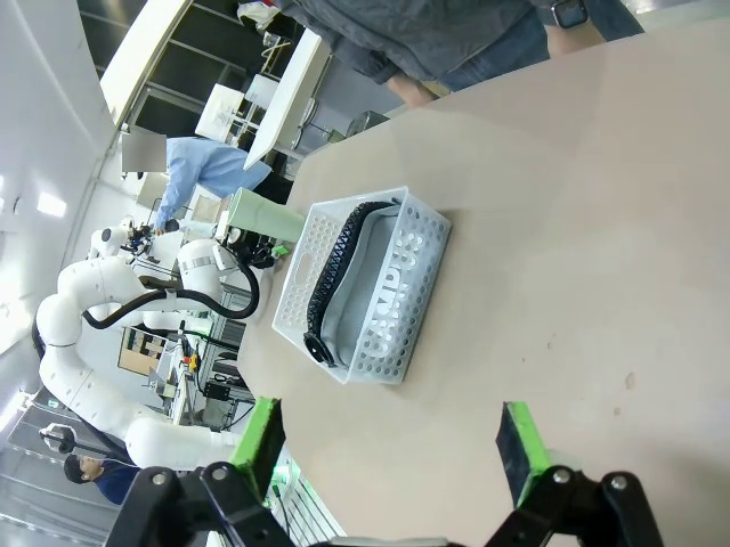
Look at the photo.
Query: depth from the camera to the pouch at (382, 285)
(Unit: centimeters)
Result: 40.4 cm, roughly.
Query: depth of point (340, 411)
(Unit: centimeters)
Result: 60.0 cm, roughly.
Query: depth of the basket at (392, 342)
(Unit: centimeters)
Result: 42.3 cm, roughly.
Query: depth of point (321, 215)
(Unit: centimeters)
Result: 62.3 cm, roughly.
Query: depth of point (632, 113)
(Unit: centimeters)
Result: 25.7 cm, roughly.
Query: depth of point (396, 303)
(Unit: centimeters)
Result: 41.7 cm, roughly.
